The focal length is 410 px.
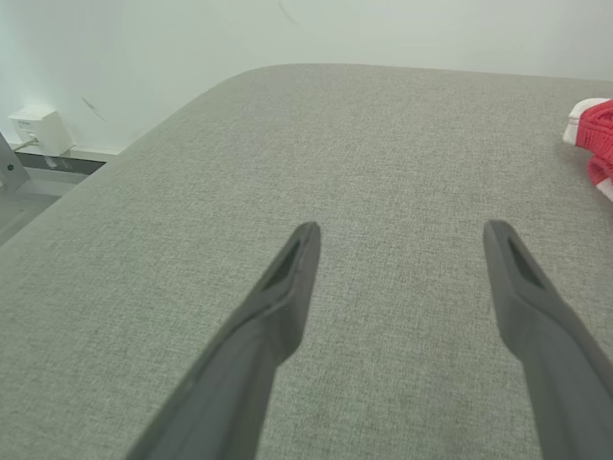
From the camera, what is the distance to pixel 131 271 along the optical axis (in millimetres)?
262

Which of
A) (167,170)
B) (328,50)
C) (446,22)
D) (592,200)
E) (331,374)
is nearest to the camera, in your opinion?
(331,374)

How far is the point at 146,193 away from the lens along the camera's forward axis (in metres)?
0.322

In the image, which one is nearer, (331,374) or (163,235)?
(331,374)

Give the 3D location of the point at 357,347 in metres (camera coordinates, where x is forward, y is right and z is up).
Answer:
(0.191, 0.024, -0.055)

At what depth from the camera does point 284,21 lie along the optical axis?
64.4 centimetres

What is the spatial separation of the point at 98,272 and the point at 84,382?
72mm

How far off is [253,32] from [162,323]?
57.9cm

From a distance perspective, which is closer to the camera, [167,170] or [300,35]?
[167,170]

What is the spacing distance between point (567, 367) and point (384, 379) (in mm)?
125

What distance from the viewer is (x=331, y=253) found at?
23.3 centimetres

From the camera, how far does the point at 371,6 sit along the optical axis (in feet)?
1.888

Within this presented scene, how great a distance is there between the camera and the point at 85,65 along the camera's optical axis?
2.819 feet

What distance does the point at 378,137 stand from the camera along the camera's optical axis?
12.21 inches

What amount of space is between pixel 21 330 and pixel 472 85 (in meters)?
0.387

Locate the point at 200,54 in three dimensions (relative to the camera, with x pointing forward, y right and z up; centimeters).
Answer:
(74.1, -17.8, 30.5)

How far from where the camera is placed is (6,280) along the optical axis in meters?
0.290

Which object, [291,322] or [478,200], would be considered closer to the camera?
[291,322]

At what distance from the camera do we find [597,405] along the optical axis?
5.5cm

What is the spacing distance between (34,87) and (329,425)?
1.036 meters

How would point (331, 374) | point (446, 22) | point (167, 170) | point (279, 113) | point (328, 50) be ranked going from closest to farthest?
point (331, 374)
point (167, 170)
point (279, 113)
point (446, 22)
point (328, 50)

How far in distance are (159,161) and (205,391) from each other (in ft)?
1.047

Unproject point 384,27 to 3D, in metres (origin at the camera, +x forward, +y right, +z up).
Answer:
(0.587, 0.115, 0.305)
